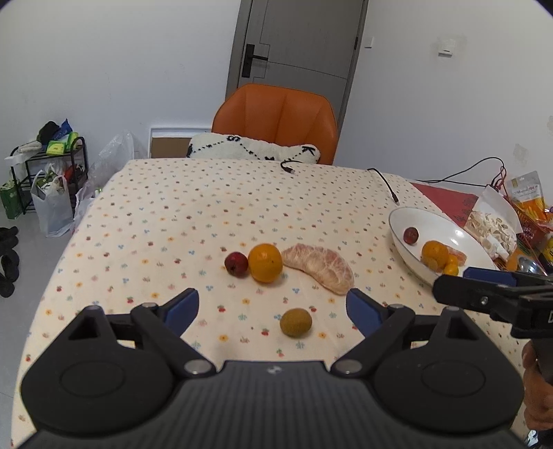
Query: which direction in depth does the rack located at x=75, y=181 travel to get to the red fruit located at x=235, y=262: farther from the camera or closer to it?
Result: closer
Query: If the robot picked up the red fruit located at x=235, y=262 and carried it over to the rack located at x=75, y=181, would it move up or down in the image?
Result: up
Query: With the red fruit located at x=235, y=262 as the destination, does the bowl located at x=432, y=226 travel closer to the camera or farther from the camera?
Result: closer
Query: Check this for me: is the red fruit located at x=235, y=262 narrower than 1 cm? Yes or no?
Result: no
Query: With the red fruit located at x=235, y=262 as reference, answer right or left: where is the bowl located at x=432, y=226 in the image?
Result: right
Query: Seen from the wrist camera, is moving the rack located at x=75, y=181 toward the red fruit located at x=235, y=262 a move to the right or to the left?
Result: right
